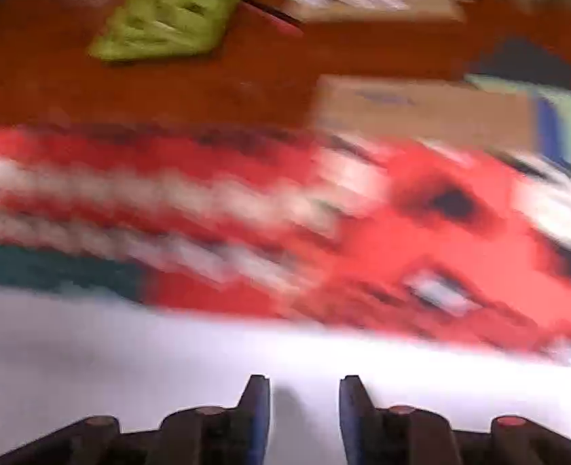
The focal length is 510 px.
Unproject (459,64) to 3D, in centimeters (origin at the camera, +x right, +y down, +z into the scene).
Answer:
(34.9, -34.5, 94.3)

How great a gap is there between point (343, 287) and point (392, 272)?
22 mm

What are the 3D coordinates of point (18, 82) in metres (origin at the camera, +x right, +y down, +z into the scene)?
(-0.765, -0.439, 1.258)

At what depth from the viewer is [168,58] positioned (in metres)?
1.12

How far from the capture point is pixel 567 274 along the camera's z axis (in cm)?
19.4

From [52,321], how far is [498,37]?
3.436ft

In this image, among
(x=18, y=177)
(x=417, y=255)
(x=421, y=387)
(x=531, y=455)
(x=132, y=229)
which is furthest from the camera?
(x=18, y=177)

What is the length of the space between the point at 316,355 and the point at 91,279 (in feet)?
0.41

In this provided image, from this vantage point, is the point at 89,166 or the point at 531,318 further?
the point at 89,166

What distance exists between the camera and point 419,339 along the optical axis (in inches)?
7.70

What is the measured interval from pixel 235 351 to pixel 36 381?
0.10 metres

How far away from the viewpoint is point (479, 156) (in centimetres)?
23.3

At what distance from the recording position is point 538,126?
2.634 ft

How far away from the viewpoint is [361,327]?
204 mm

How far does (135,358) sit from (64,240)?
0.09m

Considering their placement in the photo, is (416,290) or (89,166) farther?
(89,166)

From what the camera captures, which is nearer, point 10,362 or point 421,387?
point 421,387

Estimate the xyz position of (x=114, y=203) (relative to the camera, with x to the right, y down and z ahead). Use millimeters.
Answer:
(-95, -17, 268)

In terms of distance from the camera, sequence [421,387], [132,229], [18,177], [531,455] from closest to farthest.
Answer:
[531,455], [421,387], [132,229], [18,177]

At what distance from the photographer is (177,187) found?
265mm

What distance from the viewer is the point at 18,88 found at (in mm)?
1240

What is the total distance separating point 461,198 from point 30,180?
0.26m

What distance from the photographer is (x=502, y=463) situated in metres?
0.07
